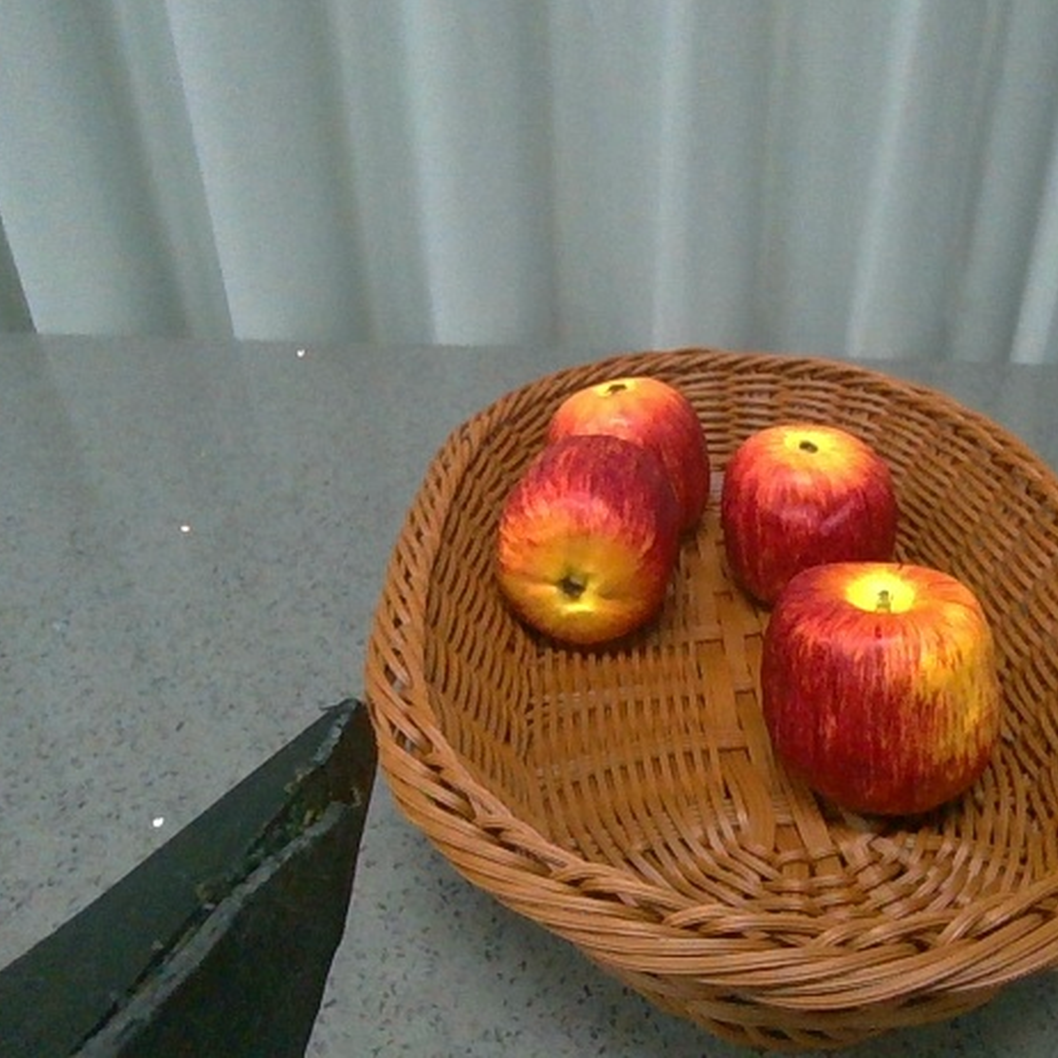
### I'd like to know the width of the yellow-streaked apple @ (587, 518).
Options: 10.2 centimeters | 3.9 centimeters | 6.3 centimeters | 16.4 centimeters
6.3 centimeters

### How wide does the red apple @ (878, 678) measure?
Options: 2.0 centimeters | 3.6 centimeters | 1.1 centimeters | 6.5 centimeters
6.5 centimeters

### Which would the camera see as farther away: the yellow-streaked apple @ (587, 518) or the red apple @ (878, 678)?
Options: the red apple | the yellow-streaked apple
the yellow-streaked apple

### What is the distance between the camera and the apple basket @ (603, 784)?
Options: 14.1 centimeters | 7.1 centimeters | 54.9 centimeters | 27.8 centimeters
27.8 centimeters

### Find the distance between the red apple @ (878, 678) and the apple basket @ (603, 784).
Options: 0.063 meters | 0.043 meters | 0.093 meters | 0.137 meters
0.093 meters

